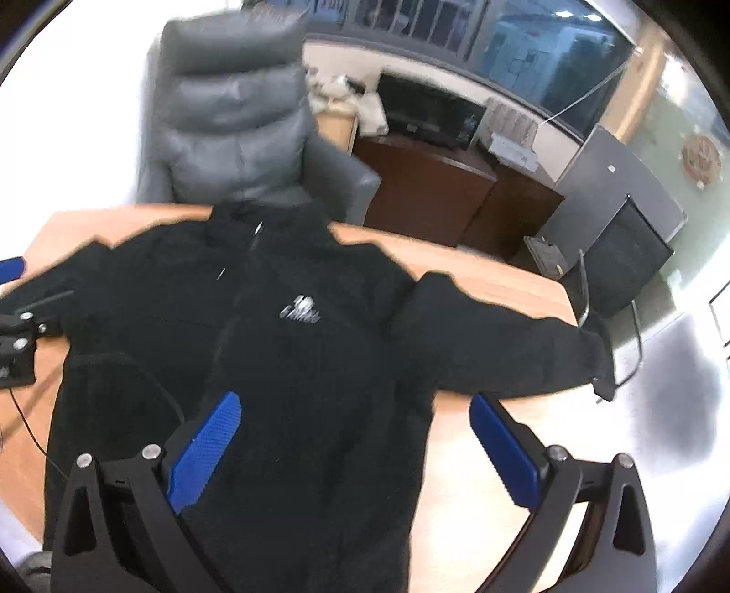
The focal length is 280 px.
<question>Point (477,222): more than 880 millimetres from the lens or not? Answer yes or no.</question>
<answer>Yes.</answer>
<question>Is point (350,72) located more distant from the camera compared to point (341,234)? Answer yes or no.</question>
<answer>Yes.</answer>
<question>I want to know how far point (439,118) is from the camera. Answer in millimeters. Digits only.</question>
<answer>1057</answer>
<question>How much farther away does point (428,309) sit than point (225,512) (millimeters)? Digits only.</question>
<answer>174</answer>
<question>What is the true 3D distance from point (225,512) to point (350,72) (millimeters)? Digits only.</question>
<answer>1688</answer>
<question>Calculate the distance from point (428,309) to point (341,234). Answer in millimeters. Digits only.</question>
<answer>187</answer>
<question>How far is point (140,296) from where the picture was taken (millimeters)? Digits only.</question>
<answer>300</answer>
